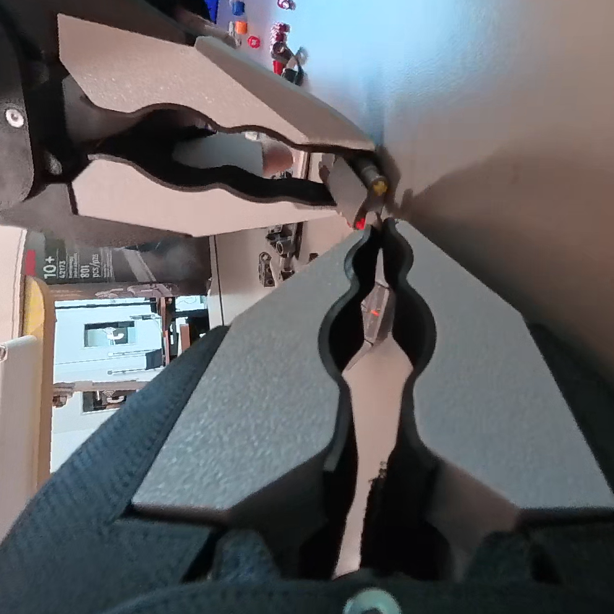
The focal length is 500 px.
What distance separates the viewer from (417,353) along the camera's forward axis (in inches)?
4.12

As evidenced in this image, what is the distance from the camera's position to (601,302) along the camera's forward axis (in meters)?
0.084

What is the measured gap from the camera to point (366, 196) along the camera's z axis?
0.517ft

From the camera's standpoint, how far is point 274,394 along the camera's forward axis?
82 millimetres

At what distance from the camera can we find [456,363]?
83 mm

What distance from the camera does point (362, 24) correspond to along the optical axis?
179 millimetres

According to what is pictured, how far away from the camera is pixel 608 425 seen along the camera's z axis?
7.0 cm

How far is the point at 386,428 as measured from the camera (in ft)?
0.592

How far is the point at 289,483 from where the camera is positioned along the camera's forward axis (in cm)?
6.9

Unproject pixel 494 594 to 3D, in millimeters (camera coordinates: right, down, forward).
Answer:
(20, 29, 51)

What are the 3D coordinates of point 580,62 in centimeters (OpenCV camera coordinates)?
(5.1, -4.6, 8.4)
